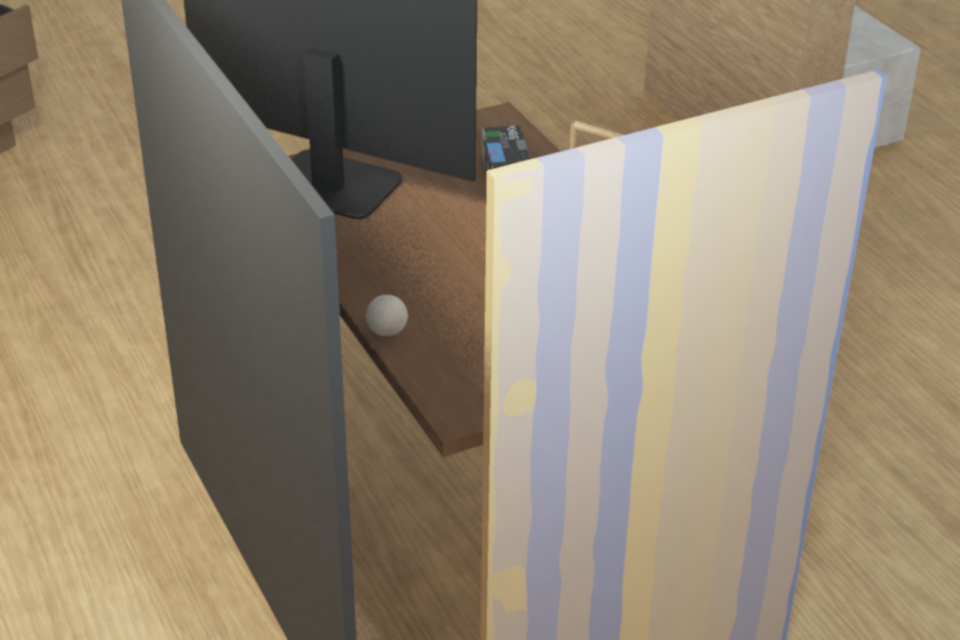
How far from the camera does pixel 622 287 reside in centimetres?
218.1

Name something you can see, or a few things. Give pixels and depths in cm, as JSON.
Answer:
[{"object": "ball", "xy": [386, 315], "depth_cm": 260.2}]

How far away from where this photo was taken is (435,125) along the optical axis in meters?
2.827

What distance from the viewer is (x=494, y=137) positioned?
303.3cm

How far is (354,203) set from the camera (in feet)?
9.662

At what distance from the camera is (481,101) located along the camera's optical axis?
4.538 metres

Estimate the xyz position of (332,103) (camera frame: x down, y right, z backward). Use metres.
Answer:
(-0.380, -0.259, -2.865)

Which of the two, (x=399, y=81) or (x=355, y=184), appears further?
(x=355, y=184)

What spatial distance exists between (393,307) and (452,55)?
450mm

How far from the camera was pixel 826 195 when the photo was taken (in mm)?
2268

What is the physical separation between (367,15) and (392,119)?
195 mm

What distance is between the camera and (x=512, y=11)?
498.7 cm

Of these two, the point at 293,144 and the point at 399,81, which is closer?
the point at 399,81

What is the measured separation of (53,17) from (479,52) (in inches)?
51.27

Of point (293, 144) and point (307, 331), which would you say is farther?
point (293, 144)

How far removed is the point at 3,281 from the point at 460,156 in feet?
4.857

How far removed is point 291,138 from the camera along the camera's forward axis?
436.7 centimetres

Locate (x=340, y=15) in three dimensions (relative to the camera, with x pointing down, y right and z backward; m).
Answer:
(-0.520, -0.238, -2.785)
